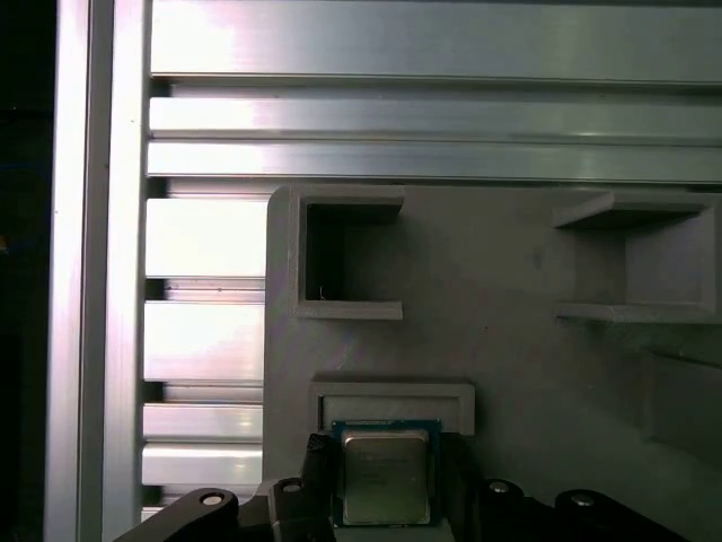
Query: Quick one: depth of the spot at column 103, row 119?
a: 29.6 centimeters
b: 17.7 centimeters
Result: b
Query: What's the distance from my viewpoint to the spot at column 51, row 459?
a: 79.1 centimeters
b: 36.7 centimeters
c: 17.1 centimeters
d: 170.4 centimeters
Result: c
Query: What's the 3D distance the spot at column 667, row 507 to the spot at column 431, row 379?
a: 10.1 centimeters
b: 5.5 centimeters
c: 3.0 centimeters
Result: a
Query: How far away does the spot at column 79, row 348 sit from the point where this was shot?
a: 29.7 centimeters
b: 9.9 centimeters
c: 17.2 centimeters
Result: c
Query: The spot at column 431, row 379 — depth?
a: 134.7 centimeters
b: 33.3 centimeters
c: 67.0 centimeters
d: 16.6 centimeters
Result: d
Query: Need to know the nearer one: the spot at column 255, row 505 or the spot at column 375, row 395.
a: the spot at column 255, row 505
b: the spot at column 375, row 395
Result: a
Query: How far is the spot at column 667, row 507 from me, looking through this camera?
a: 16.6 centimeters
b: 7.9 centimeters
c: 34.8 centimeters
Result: a
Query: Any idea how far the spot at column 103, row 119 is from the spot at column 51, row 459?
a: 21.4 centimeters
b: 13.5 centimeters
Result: b
